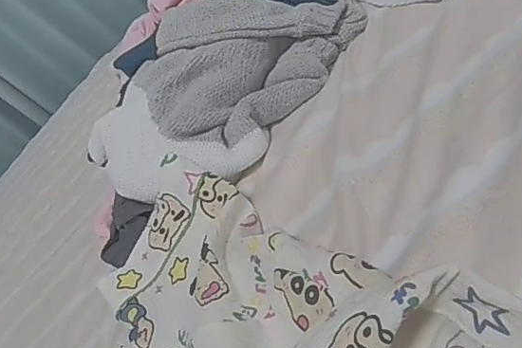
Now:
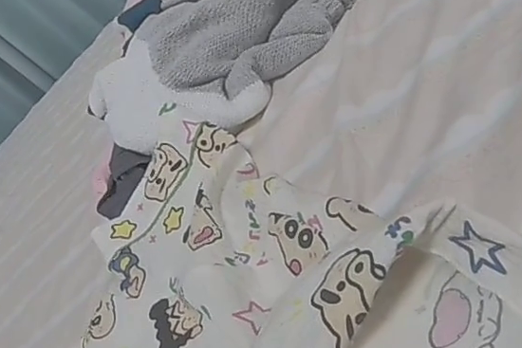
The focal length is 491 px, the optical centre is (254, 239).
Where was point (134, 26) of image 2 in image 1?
[130, 71]
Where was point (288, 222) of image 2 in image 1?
[293, 278]
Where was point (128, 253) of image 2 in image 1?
[135, 304]
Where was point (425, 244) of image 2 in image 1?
[430, 305]
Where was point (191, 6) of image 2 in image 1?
[187, 53]
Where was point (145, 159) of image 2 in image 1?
[147, 208]
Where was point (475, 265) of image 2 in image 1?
[479, 325]
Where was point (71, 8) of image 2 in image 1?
[64, 42]
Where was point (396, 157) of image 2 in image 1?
[397, 210]
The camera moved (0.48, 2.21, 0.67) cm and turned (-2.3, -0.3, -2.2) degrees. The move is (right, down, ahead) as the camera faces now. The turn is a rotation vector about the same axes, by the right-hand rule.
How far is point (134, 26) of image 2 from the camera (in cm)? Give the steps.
Same point in image 1: (130, 71)
Lens distortion: too large to triangulate
Depth ≈ 50.5 cm
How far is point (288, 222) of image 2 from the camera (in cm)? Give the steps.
Same point in image 1: (293, 278)
Lens distortion: small
Without the rotation = (293, 278) rotated by (2.3, 0.3, 2.2) degrees = (294, 260)
Parallax in y = 260 − 222 = 38 px
Pixels from centre = 260 − 239 = 21 px
Depth = (focal length × move down − pixels from centre × move ahead) / parallax = (491 × 2.21 − 21 × 0.67) / 38 = (1085.11 − 14.07) / 38 = 1071.04 / 38 = 28.2 cm
